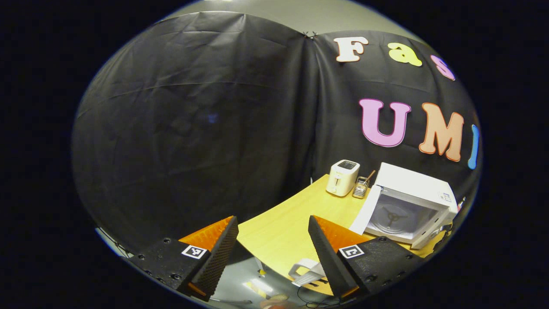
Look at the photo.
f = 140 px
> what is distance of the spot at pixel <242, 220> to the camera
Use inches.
26.3 inches from the camera.
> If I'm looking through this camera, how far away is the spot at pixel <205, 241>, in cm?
Roughly 7.6 centimetres.
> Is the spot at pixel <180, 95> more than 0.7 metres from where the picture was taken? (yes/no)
no
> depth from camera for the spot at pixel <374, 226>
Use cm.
I'd say 31.4 centimetres.
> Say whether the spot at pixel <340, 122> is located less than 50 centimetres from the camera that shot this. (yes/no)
no
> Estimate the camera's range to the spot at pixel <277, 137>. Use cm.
It's about 72.2 centimetres away.
